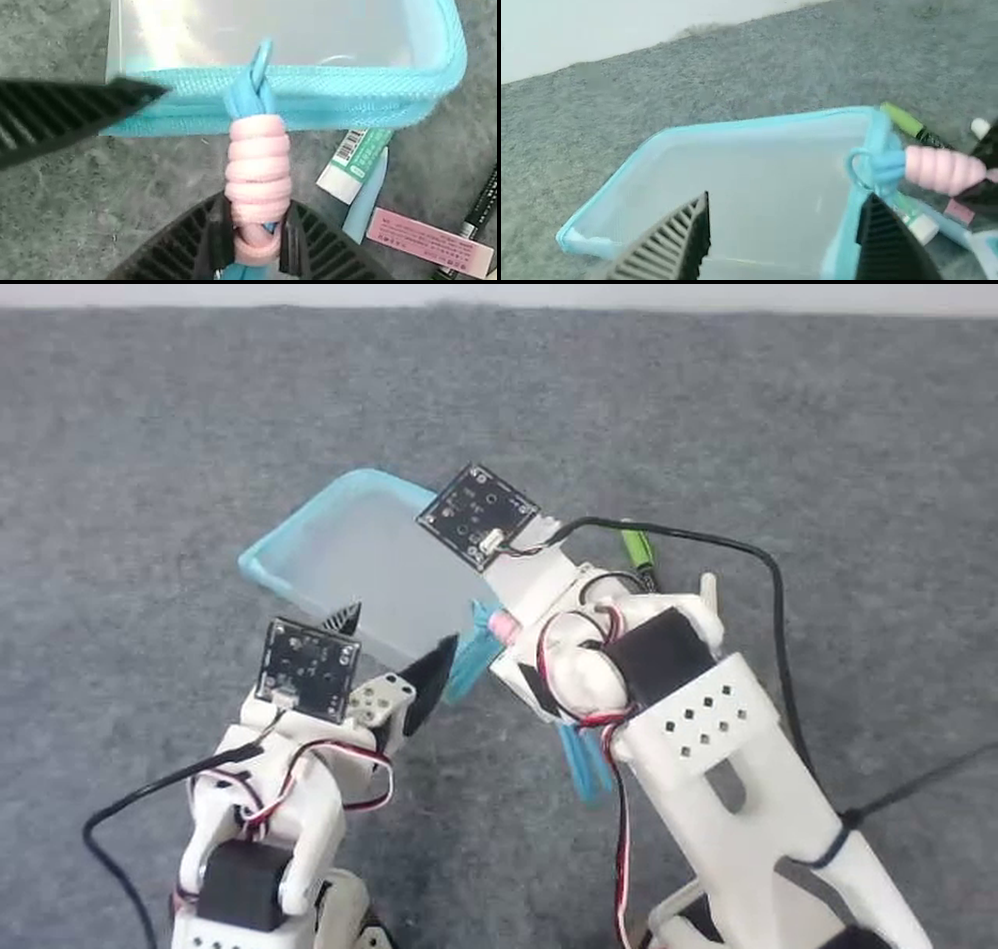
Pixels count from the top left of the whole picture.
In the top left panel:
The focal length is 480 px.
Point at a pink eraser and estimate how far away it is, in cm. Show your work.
Position in the image: (430, 244)
Edge pixels: (371, 222), (489, 264)
Apparent span = √((489 − 371)² + (264 − 222)²) = 125 px
Actual span ≈ 5.9 cm
Distance from the camera = focal length × actual span / apparent span = 480 × 5.9 / 125 = 22.7 cm
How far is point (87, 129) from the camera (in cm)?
12.2
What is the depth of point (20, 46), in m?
0.226
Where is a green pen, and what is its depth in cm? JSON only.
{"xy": [494, 184], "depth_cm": 25.0}
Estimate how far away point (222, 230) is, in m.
0.121
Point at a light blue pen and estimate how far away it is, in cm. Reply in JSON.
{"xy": [360, 189], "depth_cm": 23.8}
